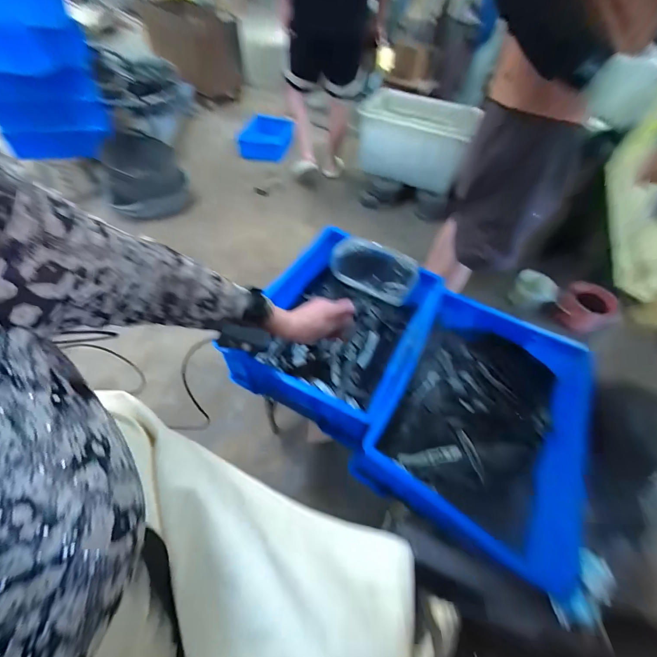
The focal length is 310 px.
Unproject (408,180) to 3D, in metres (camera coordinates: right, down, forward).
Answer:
(0.612, -1.127, 2.347)

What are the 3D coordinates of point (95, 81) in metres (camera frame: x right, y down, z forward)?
(-1.242, -1.317, 1.648)

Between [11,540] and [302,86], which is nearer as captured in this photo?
[11,540]

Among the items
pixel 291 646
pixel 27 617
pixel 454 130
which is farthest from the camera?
pixel 454 130

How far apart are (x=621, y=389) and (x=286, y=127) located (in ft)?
8.992

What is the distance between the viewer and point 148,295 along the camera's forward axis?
324 millimetres

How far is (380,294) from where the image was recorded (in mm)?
736

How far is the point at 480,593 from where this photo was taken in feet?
1.406

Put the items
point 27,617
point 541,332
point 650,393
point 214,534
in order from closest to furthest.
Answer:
point 27,617 < point 214,534 < point 650,393 < point 541,332

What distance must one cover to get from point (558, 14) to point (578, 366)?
0.795 m

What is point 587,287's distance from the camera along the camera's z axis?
1.508m

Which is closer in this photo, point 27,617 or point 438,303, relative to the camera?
point 27,617

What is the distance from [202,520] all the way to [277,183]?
241.7 centimetres

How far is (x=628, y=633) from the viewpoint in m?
0.349

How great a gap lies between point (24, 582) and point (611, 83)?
985 mm

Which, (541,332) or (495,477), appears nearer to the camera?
(495,477)

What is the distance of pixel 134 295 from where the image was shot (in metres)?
0.294

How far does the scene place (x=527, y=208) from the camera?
0.865 meters

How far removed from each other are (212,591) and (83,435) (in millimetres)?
205

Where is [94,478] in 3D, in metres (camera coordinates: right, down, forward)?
(-0.135, 0.086, 0.179)

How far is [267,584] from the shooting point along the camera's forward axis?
29.2 centimetres

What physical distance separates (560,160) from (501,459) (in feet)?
2.386

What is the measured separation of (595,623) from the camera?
0.366 m
